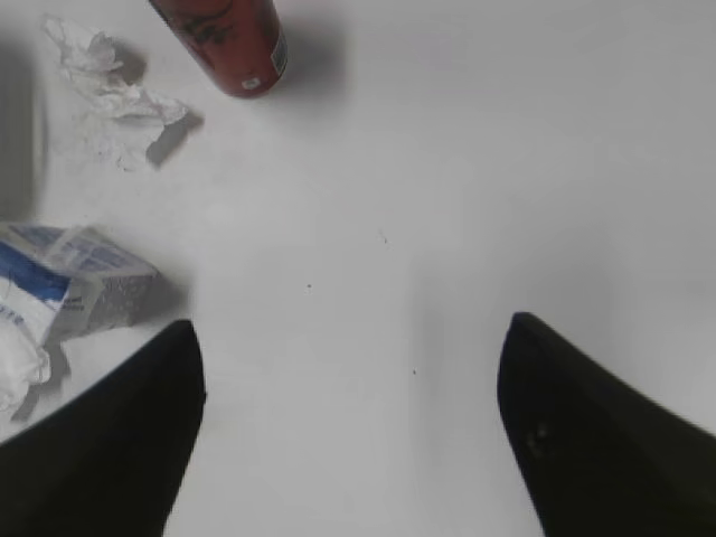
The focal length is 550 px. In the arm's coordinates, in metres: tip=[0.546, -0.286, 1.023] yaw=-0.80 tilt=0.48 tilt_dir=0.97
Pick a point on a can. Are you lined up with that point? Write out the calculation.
Can: at (235, 38)
Going straight down, the gripper lands at: (385, 302)
Offset right in the image ≈ -0.072 m
Offset up in the image ≈ 0.137 m
Image right, in the arm's axes = (cos(yaw), sin(yaw)) = (cos(-0.80), sin(-0.80)) = (0.697, -0.717)
Image up, in the arm's axes = (-sin(yaw), cos(yaw)) = (0.717, 0.697)
Move = offset right × image right + offset up × image up = -0.072 × (0.697, -0.717) + 0.137 × (0.717, 0.697) = (0.048, 0.147) m
Target = tip + move = (0.546, -0.286) + (0.048, 0.147) = (0.594, -0.139) m
Distance to move = √(0.048² + 0.147²) = 0.155 m
Lined up (within 0.02 m)? 0.155 ≥ 0.02, so no
